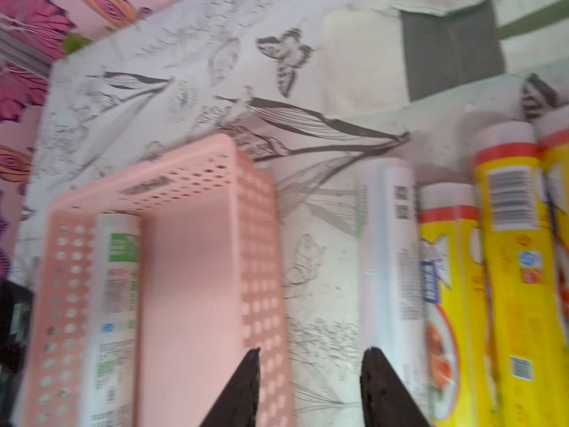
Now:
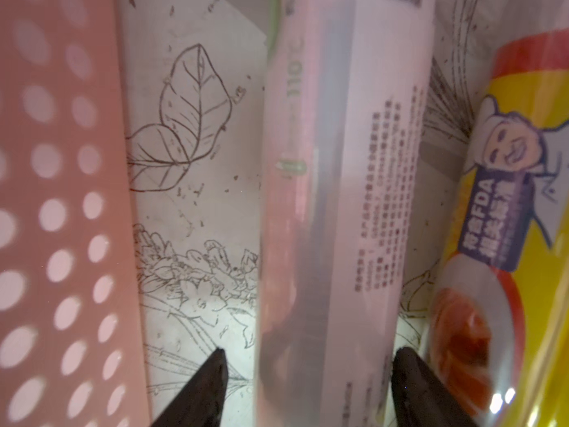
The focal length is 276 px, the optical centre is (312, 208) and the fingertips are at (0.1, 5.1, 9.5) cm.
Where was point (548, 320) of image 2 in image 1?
[462, 323]
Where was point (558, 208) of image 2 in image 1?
[447, 272]
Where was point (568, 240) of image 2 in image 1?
[457, 285]
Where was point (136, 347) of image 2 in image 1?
[288, 383]
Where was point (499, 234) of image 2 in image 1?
[432, 288]
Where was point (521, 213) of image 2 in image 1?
[435, 277]
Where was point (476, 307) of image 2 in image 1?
[433, 325]
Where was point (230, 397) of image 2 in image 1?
[336, 416]
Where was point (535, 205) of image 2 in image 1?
[438, 273]
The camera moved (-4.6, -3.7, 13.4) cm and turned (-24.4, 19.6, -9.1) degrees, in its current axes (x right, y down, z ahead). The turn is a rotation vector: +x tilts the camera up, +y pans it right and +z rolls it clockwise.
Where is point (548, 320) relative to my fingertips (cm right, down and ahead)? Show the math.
Match in image 1: (462, 323)
Lens distortion: small
With the camera's turn undone = (462, 323) rotated by (24.4, -19.6, 9.1) degrees = (340, 205)
Disparity in x = 340 - 548 = -208 px
Pixels from centre = 340 - 312 = 28 px
Depth = (focal length * move right - pixels from centre * move ahead) / disparity = (276 * (-4.6) - 28 * 13.4) / (-208) = (-1269.6 - 375.2) / (-208) = -1644.8 / (-208) = 7.9 cm
Right of the camera ~ 6.8 cm
Down from the camera ~ 3.0 cm
Offset = (right, down, depth) - fingertips = (6.8, 3.0, 7.9) - (0.1, 5.1, 9.5) = (6.7, -2.1, -1.6) cm
Between the fingers? no
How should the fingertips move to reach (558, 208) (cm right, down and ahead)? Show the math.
Match in image 1: (447, 272)
Lens distortion: small
With the camera's turn undone = (447, 272) rotated by (24.4, -19.6, 9.1) degrees = (340, 163)
Disparity in x = 340 - 558 = -218 px
Pixels from centre = 340 - 312 = 28 px
Depth = (focal length * move right - pixels from centre * move ahead) / disparity = (276 * (-4.6) - 28 * 13.4) / (-218) = (-1269.6 - 375.2) / (-218) = -1644.8 / (-218) = 7.5 cm
Right of the camera = (x - centre x) * depth / focal length = (558 - 312) * 7.5 / 276 = 6.7 cm
Down from the camera = (y - centre y) * depth / focal length = (208 - 208) * 7.5 / 276 = 0.0 cm
Offset = (right, down, depth) - fingertips = (6.7, 0.0, 7.5) - (0.1, 5.1, 9.5) = (6.6, -5.1, -2.0) cm
Between the fingers? no
